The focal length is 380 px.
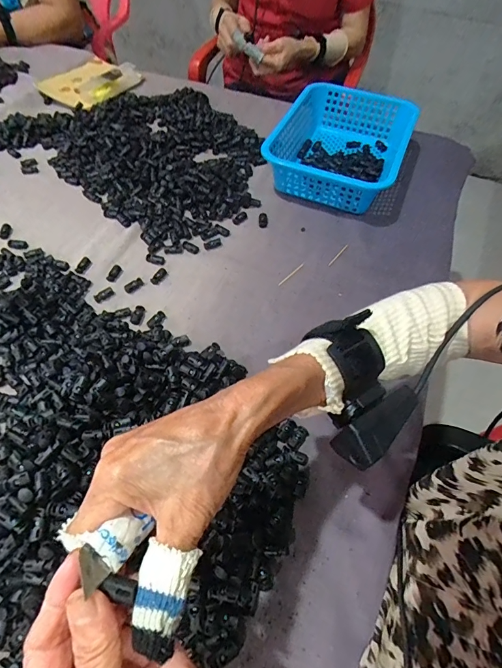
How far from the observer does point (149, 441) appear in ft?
0.67

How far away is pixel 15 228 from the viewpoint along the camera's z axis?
623 millimetres

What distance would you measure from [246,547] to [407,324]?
0.811 ft

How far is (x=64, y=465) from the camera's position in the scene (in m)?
0.36

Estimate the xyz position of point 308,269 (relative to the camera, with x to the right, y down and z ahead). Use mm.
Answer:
(90, -100, 593)

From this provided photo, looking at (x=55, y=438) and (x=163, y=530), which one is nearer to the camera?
(x=163, y=530)

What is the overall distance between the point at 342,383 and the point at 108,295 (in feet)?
1.31

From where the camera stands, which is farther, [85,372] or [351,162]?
[351,162]

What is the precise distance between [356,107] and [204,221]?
1.374 ft

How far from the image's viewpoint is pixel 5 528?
1.071 feet

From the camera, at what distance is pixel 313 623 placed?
344mm

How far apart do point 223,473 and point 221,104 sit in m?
0.88

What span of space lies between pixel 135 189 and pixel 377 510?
0.61 metres

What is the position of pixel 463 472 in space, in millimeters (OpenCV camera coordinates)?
(177, 115, 317)

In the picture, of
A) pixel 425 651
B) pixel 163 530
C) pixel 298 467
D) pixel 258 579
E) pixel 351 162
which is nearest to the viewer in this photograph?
pixel 163 530

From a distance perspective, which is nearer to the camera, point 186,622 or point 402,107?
point 186,622

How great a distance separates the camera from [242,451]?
0.688 feet

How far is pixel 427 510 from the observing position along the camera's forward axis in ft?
1.26

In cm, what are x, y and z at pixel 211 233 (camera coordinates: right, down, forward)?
(-6.4, -16.4, 62.0)

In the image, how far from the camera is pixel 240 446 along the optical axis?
20.9cm

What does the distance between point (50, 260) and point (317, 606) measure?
56.0 centimetres

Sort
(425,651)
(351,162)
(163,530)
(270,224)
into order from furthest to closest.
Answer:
(351,162)
(270,224)
(425,651)
(163,530)

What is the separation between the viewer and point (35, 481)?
345mm
